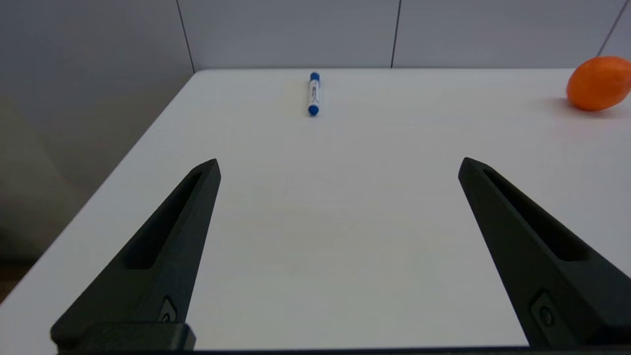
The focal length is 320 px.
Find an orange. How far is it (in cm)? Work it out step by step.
Location: (598, 83)
Endpoints: (598, 56), (598, 111)
Size in pixels = 111 - 56 = 55 px
True size ~ 7.8 cm
Distance = focal length * true size / size in pixels = 320 * 7.8 / 55 = 45.4 cm
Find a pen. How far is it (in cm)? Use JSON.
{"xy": [313, 92], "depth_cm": 50.9}
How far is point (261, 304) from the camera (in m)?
0.238
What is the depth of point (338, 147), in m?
0.408
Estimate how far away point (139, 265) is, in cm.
7.9
